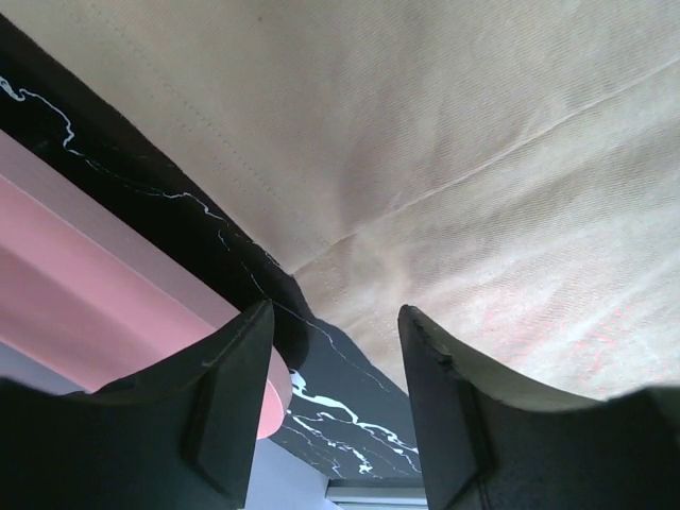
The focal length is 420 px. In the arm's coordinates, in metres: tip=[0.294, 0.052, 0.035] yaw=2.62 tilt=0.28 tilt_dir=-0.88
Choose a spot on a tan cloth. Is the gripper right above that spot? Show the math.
Tan cloth: at (465, 159)
Going straight down, the gripper lands at: (354, 261)
Offset right in the image ≈ 0.033 m
Offset up in the image ≈ 0.053 m
Image right, in the arm's axes = (cos(yaw), sin(yaw)) = (cos(2.62), sin(2.62)) = (-0.867, 0.498)
Image up, in the arm's axes = (-sin(yaw), cos(yaw)) = (-0.498, -0.867)
Move = offset right × image right + offset up × image up = 0.033 × (-0.867, 0.498) + 0.053 × (-0.498, -0.867) = (-0.055, -0.030) m
Goal = tip + move = (0.294, 0.052) + (-0.055, -0.030) = (0.239, 0.022) m
Length of the move = √((-0.055)² + (-0.030)²) = 0.063 m
Lined up (within 0.02 m)? 0.063 ≥ 0.02, so no
